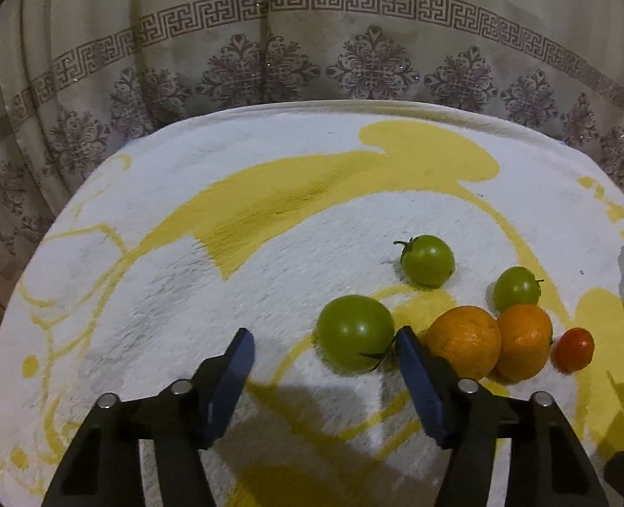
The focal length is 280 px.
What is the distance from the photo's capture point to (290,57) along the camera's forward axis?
31.0 centimetres

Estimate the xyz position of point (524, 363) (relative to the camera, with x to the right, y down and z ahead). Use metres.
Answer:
(0.099, 0.051, 0.093)

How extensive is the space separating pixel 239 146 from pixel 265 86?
0.18m

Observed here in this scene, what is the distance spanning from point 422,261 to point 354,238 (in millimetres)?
48

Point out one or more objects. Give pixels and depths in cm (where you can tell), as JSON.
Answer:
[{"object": "large green tomato", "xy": [355, 333], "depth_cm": 10.6}, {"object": "red tomato", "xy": [575, 348]}]

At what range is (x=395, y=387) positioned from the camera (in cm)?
11.4

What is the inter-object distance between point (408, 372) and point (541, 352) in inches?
2.83

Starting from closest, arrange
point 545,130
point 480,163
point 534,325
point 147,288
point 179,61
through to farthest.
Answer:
point 534,325 < point 147,288 < point 480,163 < point 179,61 < point 545,130

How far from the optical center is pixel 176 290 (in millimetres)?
144

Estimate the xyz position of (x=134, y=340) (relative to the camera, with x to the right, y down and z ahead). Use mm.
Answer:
(-98, 47, 123)

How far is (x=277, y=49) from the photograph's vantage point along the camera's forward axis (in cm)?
29.8

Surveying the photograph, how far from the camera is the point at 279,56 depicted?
30.8 cm

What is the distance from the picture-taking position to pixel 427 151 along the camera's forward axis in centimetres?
24.7

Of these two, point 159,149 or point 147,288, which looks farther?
point 159,149

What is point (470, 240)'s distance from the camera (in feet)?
0.56

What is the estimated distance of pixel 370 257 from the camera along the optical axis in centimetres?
16.3

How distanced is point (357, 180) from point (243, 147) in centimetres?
11.6

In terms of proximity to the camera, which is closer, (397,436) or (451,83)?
(397,436)
